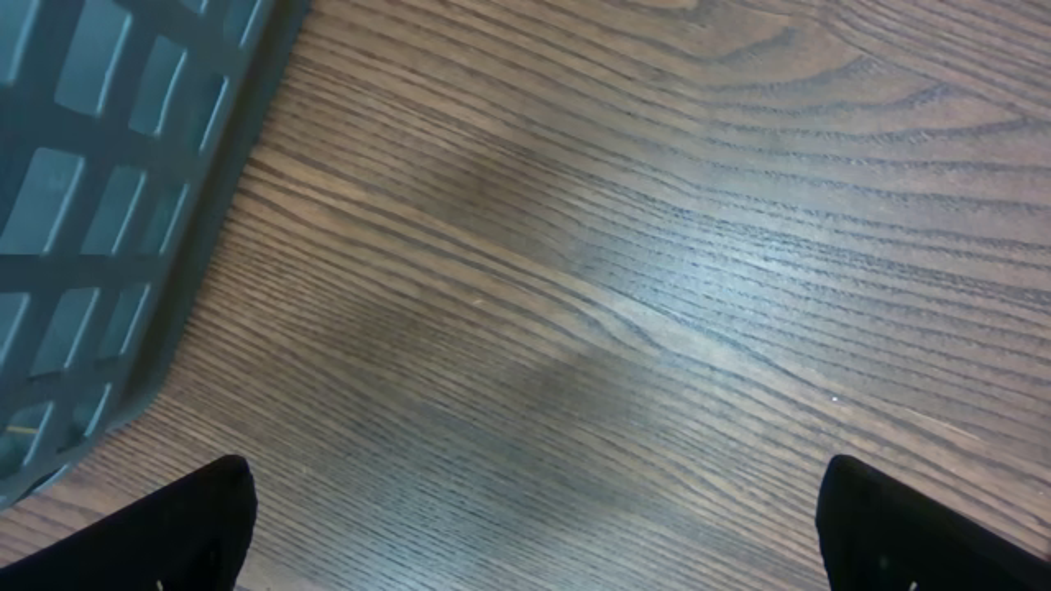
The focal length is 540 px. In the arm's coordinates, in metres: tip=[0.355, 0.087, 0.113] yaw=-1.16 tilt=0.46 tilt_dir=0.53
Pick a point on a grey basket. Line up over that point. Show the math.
Grey basket: pixel (140, 76)
Spot straight below the gripper: (543, 381)
Error right in the image: about -0.103 m
Error up in the image: about 0.090 m
Image right, in the arm's axes = (cos(yaw), sin(yaw)) = (cos(-1.16), sin(-1.16)) = (0.399, -0.917)
Image up, in the arm's axes = (-sin(yaw), cos(yaw)) = (0.917, 0.399)
Move = error right * image right + error up * image up = -0.103 * (0.399, -0.917) + 0.090 * (0.917, 0.399) = (0.041, 0.130) m
Goal = tip + move = (0.355, 0.087) + (0.041, 0.130) = (0.396, 0.217) m
Length of the move = sqrt(0.041^2 + 0.130^2) = 0.136 m
Lined up before moving (within 0.02 m)? 0.136 >= 0.02, so no
